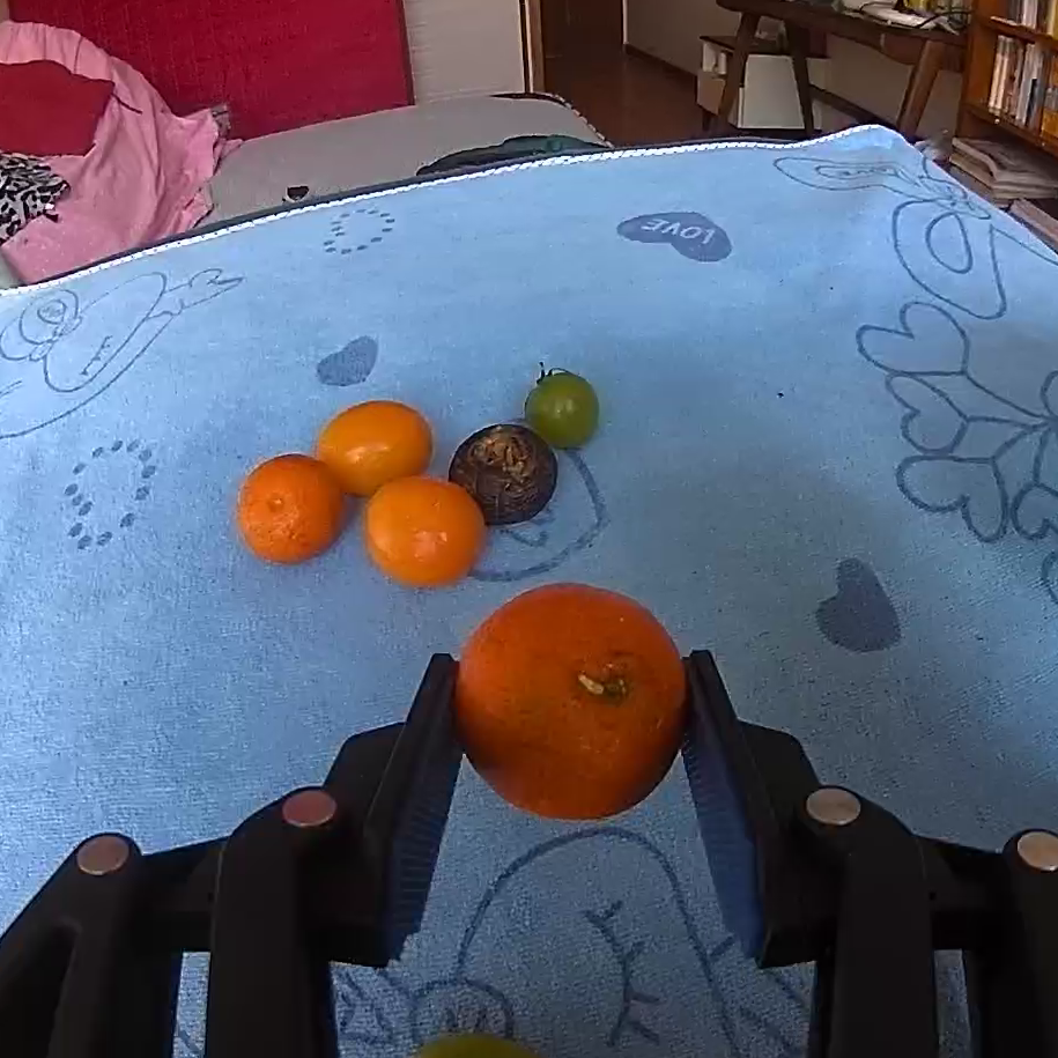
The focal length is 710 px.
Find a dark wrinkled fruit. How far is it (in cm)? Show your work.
Pixel: (504, 465)
Edge pixels: (475, 434), (540, 509)
Apparent size = √((540 - 475)² + (509 - 434)²) = 99 px
Physical size ≈ 3.7 cm
Distance = focal length × physical size / apparent size = 710 × 3.7 / 99 = 26.5 cm
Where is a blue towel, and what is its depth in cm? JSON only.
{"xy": [831, 471], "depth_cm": 27.7}
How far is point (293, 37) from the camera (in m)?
2.354
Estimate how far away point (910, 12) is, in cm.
150.7
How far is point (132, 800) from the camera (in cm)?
17.8
